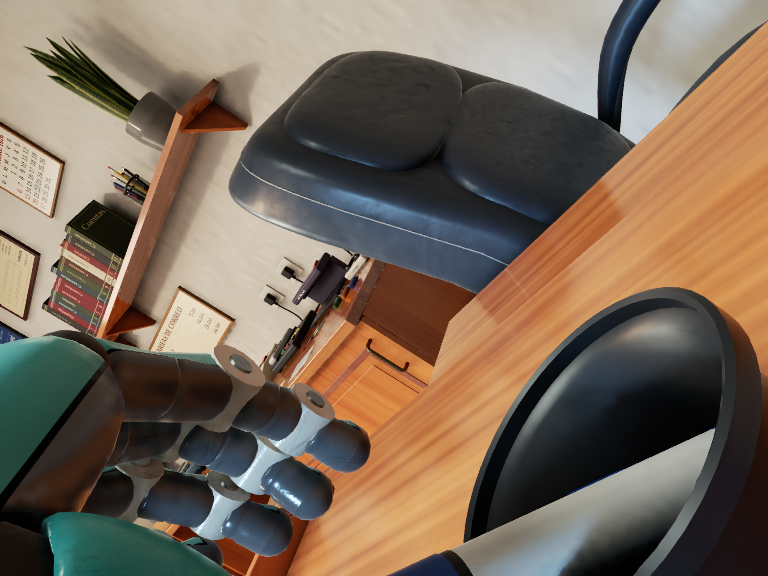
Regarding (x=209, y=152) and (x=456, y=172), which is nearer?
(x=456, y=172)

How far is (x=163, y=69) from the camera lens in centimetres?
203.0

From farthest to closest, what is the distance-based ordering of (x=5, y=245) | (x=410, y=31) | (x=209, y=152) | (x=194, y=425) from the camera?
(x=5, y=245)
(x=209, y=152)
(x=410, y=31)
(x=194, y=425)

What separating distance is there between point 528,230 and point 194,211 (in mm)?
1834

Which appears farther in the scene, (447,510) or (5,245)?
(5,245)

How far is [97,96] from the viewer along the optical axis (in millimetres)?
1971

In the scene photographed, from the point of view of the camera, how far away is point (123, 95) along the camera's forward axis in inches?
78.81

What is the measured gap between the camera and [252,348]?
2.820m

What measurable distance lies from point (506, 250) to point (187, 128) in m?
1.420

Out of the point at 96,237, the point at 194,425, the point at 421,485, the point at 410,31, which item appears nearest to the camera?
the point at 194,425

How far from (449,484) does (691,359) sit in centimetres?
20.6

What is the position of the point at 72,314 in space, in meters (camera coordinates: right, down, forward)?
(-1.250, 0.106, 2.693)

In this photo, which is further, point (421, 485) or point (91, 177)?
point (91, 177)

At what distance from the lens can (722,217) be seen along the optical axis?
26.2 centimetres

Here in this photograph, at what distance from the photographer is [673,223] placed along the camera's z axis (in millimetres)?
295

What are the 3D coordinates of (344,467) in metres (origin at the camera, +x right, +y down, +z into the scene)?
(-0.007, 0.033, 0.122)

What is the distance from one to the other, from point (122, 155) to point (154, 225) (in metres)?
0.260

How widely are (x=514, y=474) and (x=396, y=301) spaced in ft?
4.977

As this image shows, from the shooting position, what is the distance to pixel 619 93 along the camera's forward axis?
1.126 meters

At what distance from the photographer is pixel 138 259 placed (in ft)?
8.030

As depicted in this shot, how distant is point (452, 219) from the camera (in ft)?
2.508

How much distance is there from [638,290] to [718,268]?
4.6cm

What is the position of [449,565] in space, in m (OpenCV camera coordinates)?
(0.013, 0.055, 0.132)
